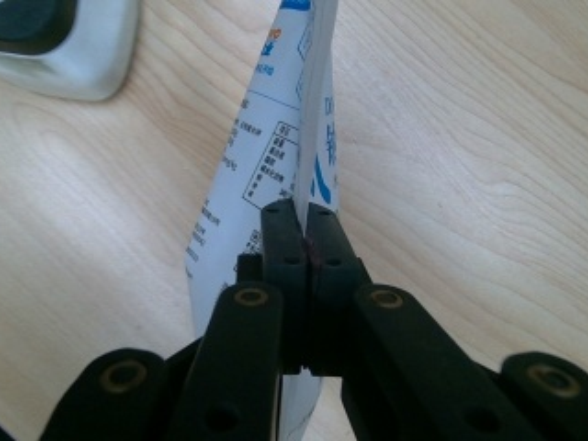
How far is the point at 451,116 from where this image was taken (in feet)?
0.74

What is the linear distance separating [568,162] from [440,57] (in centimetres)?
9.2

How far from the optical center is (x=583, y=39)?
0.23m

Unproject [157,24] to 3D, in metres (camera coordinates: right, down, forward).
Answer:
(-0.075, -0.107, 0.212)

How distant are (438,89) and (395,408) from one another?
0.20 meters

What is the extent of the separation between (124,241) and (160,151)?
0.176 ft

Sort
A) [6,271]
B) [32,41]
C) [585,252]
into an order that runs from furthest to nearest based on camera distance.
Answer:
[585,252]
[6,271]
[32,41]

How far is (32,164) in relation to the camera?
0.684 feet

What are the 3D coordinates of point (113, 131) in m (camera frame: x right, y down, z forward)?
(-0.099, -0.049, 0.211)

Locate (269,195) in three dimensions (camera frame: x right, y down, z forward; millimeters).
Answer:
(-8, -8, 131)

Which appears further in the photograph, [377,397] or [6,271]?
[6,271]

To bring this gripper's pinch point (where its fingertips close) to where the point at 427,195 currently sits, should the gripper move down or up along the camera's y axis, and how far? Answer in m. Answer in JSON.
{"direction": "up", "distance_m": 0.020}

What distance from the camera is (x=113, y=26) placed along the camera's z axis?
0.605ft

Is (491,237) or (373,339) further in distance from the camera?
(491,237)

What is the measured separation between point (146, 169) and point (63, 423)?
0.599 feet

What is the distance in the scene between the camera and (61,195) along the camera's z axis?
210 millimetres

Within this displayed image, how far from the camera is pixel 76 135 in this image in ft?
0.69

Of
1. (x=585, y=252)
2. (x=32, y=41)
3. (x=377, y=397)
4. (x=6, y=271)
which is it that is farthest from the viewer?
(x=585, y=252)

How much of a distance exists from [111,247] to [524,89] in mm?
243

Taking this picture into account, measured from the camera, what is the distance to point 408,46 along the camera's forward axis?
0.22m

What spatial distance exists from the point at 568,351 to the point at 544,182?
0.10 meters

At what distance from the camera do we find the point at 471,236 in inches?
8.99

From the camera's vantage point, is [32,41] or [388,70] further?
[388,70]

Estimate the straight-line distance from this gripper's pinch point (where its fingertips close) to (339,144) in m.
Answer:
0.12

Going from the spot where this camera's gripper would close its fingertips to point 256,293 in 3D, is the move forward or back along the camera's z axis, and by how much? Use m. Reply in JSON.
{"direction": "back", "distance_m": 0.038}

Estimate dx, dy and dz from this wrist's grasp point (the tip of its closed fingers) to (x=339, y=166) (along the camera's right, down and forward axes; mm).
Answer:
(24, -36, 109)

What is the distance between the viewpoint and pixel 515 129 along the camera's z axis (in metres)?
0.23
